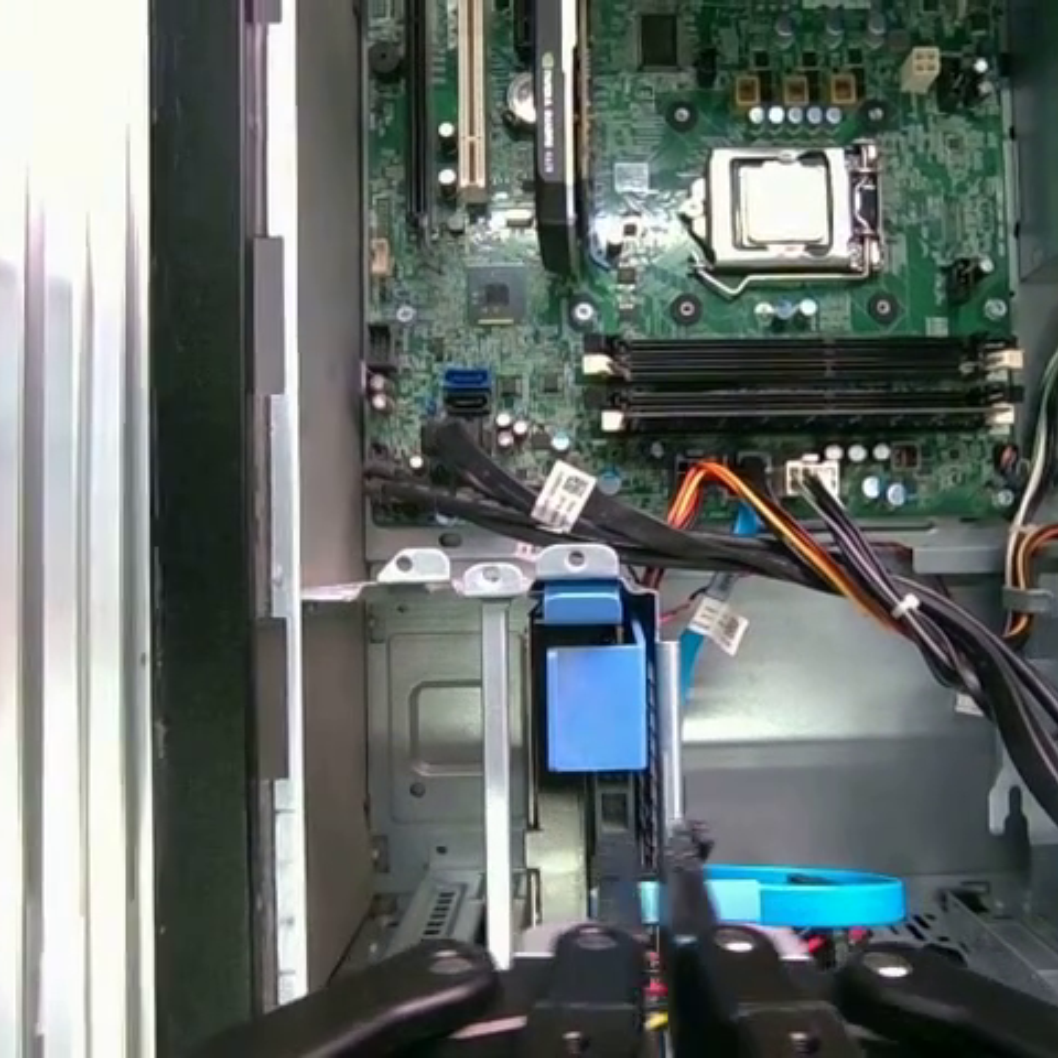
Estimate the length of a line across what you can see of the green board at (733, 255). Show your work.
Actual size ≈ 23.5 cm
Opposite edges: (389, 255), (1006, 255)
Size in pixels = 1006 − 389 = 617 px
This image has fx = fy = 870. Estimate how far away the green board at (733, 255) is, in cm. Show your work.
Depth = focal length × actual size / size in pixels = 870 × 23.5 / 617 = 33.1 cm
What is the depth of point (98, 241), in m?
0.343
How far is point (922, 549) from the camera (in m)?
0.335
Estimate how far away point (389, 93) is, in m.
0.328
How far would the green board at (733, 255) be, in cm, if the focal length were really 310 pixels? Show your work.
Depth = focal length × actual size / size in pixels = 310 × 23.5 / 617 = 11.8 cm
